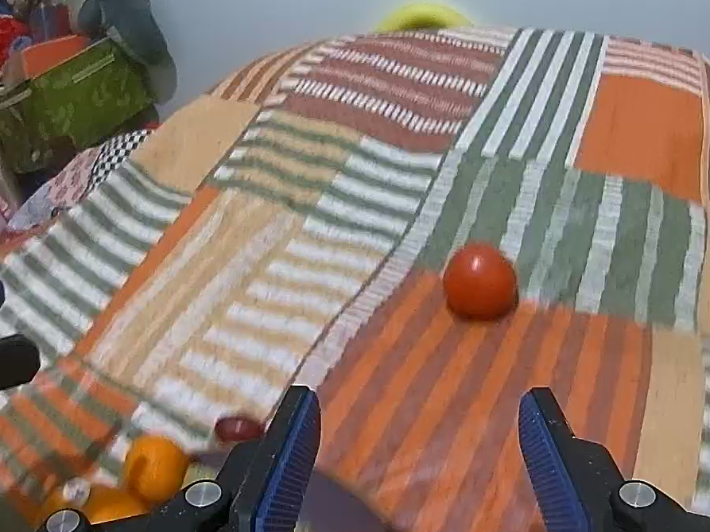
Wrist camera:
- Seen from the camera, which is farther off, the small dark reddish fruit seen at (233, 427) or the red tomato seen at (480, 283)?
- The red tomato
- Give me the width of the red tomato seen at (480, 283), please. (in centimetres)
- Approximately 4.6 centimeters
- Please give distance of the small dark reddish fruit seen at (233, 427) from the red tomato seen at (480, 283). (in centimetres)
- Approximately 16.6 centimeters
